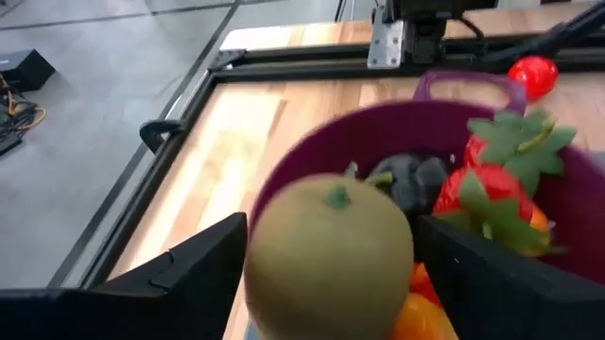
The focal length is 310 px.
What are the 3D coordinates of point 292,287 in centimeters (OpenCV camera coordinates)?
(-0.3, 3.2, 8.4)

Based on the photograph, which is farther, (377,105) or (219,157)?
(219,157)

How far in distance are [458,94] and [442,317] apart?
0.416 metres

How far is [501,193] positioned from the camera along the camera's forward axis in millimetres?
117

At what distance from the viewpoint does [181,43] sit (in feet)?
8.807

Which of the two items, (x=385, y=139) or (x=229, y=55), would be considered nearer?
(x=385, y=139)

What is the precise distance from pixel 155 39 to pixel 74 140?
1246 millimetres

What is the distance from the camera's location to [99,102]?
2.374m

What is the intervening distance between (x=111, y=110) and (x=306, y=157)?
260.0 cm

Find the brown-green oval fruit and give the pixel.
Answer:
[329, 250]

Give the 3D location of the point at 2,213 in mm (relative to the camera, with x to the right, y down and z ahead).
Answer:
(-1852, 251, 1856)

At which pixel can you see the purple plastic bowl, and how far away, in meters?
(379, 142), 0.183 meters

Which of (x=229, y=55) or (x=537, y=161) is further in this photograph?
(x=229, y=55)

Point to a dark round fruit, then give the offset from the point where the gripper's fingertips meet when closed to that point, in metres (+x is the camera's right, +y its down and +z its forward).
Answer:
(410, 179), offset (0.042, -0.016, 0.042)

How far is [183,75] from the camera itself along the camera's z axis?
236.9cm

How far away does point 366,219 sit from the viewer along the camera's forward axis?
8.9 cm

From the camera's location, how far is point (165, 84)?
233.7 centimetres

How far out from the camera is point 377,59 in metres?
0.486

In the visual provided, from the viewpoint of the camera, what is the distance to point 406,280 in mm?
90

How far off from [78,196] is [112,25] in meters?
2.287
